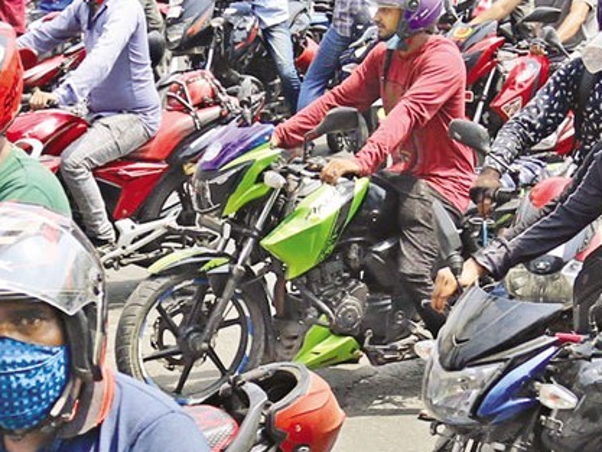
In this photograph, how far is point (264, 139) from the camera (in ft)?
23.4

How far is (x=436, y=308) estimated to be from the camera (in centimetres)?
512

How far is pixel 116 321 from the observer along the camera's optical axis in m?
7.83

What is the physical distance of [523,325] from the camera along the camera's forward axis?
4548 millimetres

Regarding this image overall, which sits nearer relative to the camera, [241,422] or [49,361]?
[49,361]

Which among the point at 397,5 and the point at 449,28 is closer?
the point at 397,5

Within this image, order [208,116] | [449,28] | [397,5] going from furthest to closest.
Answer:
[449,28] > [208,116] > [397,5]

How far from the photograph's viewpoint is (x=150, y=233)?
7610mm

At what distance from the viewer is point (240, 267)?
6599 mm

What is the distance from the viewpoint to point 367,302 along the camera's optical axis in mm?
6720

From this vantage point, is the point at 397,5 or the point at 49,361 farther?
the point at 397,5

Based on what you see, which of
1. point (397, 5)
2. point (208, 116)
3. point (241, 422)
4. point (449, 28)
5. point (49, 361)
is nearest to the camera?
point (49, 361)

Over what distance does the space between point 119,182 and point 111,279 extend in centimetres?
91

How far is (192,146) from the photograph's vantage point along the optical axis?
827cm

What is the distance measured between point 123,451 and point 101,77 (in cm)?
520

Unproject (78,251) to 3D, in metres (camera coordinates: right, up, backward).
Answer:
(-0.37, -0.04, -2.83)

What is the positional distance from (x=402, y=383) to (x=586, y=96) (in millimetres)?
1473

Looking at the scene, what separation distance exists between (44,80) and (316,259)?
11.6 ft

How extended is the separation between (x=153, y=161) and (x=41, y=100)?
0.69 metres

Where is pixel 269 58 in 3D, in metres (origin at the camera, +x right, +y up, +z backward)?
(-0.24, 1.27, -12.76)

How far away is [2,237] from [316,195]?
12.7 ft

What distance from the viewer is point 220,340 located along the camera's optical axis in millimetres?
7123

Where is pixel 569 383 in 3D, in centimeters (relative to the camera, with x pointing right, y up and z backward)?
(71, -42, -452)
